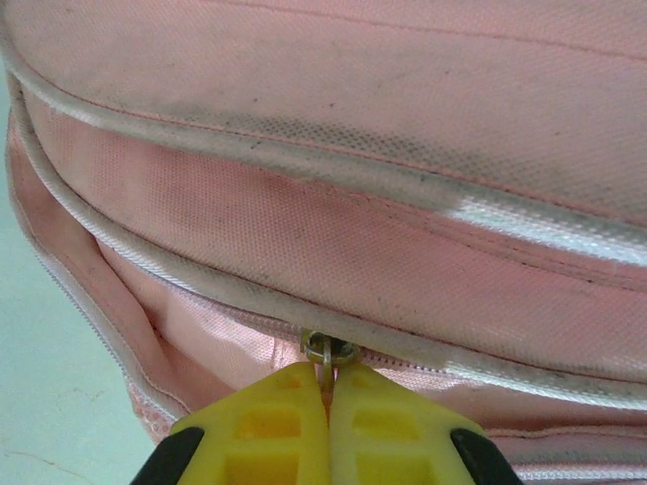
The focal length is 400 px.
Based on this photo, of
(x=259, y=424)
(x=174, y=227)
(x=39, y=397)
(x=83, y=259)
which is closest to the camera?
(x=259, y=424)

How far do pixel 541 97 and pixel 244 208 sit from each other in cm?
6.5

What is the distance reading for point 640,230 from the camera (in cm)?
6.7

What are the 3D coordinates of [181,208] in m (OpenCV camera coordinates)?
(-0.033, -0.008, 0.093)

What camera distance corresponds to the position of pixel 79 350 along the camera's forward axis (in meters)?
0.22

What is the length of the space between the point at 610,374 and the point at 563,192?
1.44 inches

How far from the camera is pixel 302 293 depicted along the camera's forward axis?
8.3cm

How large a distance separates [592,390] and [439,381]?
31 mm

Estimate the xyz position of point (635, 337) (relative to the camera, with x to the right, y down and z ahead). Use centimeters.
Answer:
(6.1, 1.9, 7.6)

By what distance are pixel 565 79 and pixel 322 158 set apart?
5.0 cm

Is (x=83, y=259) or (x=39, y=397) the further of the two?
(x=39, y=397)

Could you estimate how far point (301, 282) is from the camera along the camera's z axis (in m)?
0.08

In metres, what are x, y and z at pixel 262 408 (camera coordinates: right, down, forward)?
(-0.010, 0.030, 0.071)

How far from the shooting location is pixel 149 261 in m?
0.09

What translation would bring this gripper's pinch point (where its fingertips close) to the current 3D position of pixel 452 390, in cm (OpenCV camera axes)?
(3.1, 0.3, 0.3)

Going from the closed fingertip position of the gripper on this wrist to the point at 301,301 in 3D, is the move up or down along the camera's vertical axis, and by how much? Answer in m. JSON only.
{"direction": "up", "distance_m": 0.021}

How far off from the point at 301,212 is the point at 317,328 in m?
0.03

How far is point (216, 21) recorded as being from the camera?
9.8 cm

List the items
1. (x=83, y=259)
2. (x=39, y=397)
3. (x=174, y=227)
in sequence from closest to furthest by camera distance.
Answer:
(x=174, y=227) < (x=83, y=259) < (x=39, y=397)

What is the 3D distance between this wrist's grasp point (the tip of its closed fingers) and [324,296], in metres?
0.03

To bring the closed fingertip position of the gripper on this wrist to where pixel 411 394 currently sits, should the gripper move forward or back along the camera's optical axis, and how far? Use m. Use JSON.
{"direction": "back", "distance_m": 0.019}

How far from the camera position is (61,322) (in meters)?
0.23

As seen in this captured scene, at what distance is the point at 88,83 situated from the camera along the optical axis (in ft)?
0.34

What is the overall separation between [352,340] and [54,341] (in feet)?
0.73

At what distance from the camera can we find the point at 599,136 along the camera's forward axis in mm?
73

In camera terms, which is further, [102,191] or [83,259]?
[83,259]
